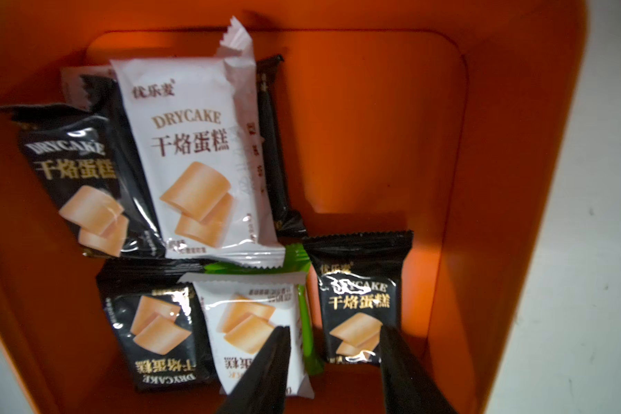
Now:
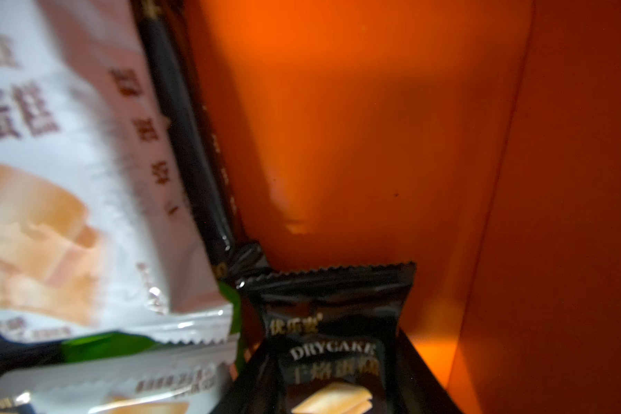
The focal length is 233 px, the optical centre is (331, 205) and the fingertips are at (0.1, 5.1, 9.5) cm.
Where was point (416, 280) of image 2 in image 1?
[413, 242]
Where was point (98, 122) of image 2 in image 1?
[244, 146]
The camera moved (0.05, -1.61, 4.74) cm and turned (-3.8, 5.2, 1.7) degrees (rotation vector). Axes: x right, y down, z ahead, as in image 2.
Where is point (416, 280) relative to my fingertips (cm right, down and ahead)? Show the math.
Same point in image 1: (413, 242)
Lens distortion: small
Corrected for the turn = (413, 242) rotated by (3.8, -5.2, -1.7) degrees = (390, 223)
Shift in y = 223 - 280 = -57 px
Pixels from centre = 223 - 205 = 18 px
Depth = (focal length × move down - pixels from centre × move ahead) / shift = (233 × (-1.61) - 18 × 4.74) / (-57) = (-375.13 - 85.32) / (-57) = -460.45 / (-57) = 8.1 cm
Right of the camera ≈ 3.0 cm
Down from the camera ≈ 2.4 cm
From the fingertips = (right, down, depth) - fingertips = (3.0, 2.4, 8.1) - (0.1, 5.1, 9.5) = (2.9, -2.7, -1.4) cm
Is that point where the fingertips would close? no
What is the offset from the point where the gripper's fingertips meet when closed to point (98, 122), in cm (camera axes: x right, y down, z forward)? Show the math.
Same point in image 1: (244, 146)
Lens distortion: small
Corrected for the turn = (244, 146) rotated by (3.8, -5.2, -1.7) degrees = (215, 130)
Shift in x = 215 - 98 = 117 px
Pixels from centre = 215 - 331 = -116 px
Depth = (focal length × move right - pixels from centre × move ahead) / shift = (233 × 0.05 - (-116) × 4.74) / 117 = (11.65 - (-549.84)) / 117 = 561.49 / 117 = 4.8 cm
Right of the camera = (x - centre x) × depth / focal length = (98 - 331) × 4.8 / 233 = -4.8 cm
Down from the camera = (y - centre y) × depth / focal length = (122 - 205) × 4.8 / 233 = -1.7 cm
From the fingertips = (right, down, depth) - fingertips = (-4.8, -1.7, 4.8) - (0.1, 5.1, 9.5) = (-4.9, -6.8, -4.7) cm
Is that point where the fingertips would close? no
